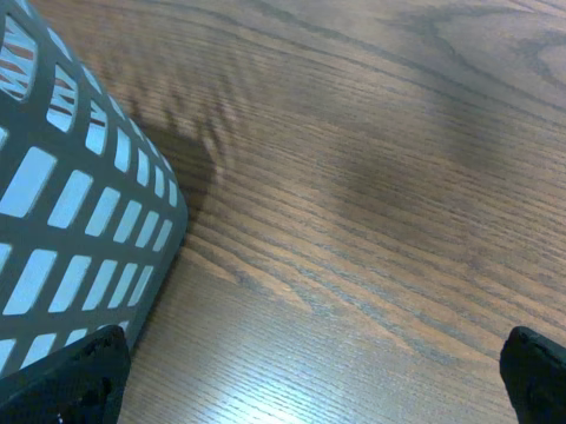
From the fingertips, the distance to the large grey plastic basket at (60, 216) comes to 0.12m.
